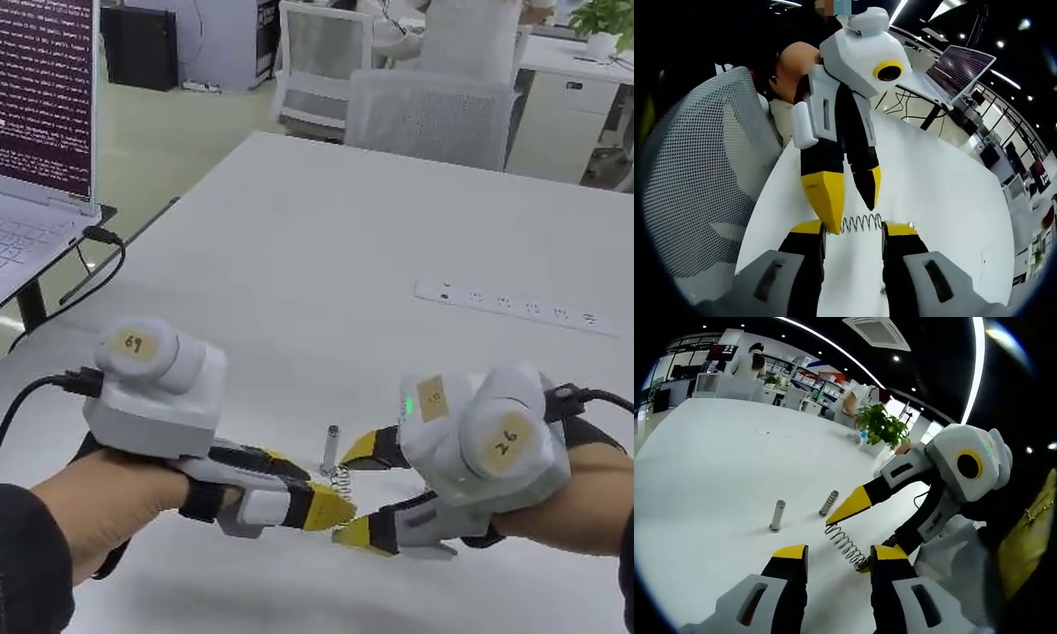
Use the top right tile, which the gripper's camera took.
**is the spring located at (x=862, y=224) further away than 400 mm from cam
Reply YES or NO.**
NO.

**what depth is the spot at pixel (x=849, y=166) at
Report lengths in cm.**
It's roughly 26.8 cm from the lens.

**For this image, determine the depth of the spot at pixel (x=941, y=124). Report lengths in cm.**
Maybe 271.9 cm.

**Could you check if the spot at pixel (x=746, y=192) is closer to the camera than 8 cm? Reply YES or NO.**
NO.

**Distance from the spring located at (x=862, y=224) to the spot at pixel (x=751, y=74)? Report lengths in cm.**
Just about 28.5 cm.

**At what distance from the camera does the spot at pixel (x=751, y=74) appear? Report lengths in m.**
Its depth is about 0.136 m.

